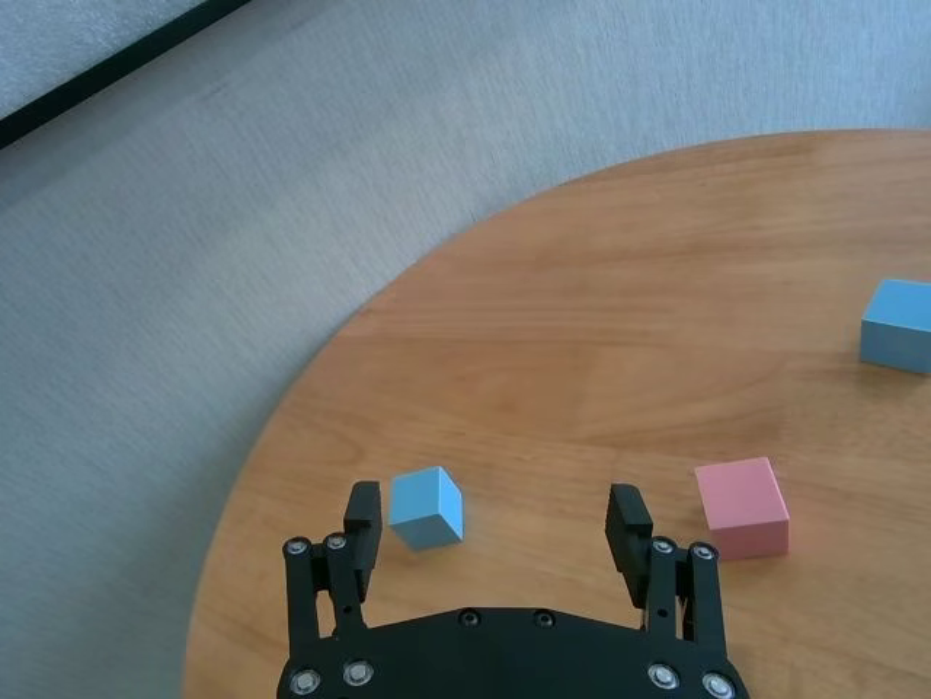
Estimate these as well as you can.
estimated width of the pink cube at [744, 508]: 0.031 m
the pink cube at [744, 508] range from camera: 0.231 m
